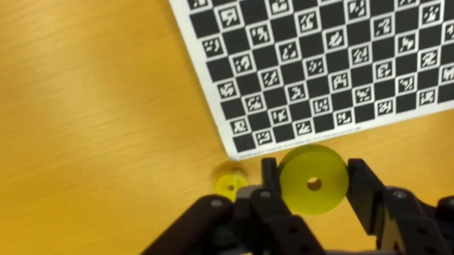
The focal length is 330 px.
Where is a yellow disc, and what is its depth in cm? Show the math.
Pixel: (313, 171)
Edges: (308, 145), (319, 213)
Size in the image = sqrt((319 - 308)^2 + (213 - 145)^2) = 69 px
True size: about 3.6 cm
Depth = focal length * true size / size in the image = 330 * 3.6 / 69 = 17.2 cm
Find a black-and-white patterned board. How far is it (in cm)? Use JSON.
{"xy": [334, 54], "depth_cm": 27.9}
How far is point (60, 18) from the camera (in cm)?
26.1
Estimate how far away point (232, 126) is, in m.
0.31
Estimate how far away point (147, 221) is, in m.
0.37
